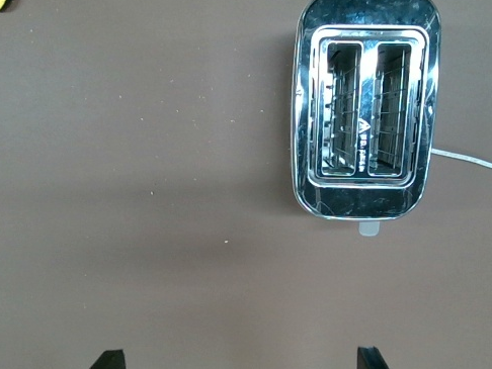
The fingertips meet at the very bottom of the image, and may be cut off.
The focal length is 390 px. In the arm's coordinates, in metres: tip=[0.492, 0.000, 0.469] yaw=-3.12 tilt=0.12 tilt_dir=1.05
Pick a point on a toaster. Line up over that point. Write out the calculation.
Toaster: at (365, 103)
Where the gripper would land: (276, 186)
Gap right in the image ≈ 0.101 m
Gap up in the image ≈ 0.116 m
Image right, in the arm's axes = (cos(yaw), sin(yaw)) = (cos(-3.12), sin(-3.12)) = (-1.000, -0.022)
Image up, in the arm's axes = (-sin(yaw), cos(yaw)) = (0.022, -1.000)
Move = gap right × image right + gap up × image up = 0.101 × (-1.000, -0.022) + 0.116 × (0.022, -1.000) = (-0.098, -0.118) m
Goal = tip + move = (0.492, 0.000) + (-0.098, -0.118) = (0.394, -0.118) m
Distance to move = √((-0.098)² + (-0.118)²) = 0.153 m
Lined up before moving (within 0.02 m)? 0.153 ≥ 0.02, so no
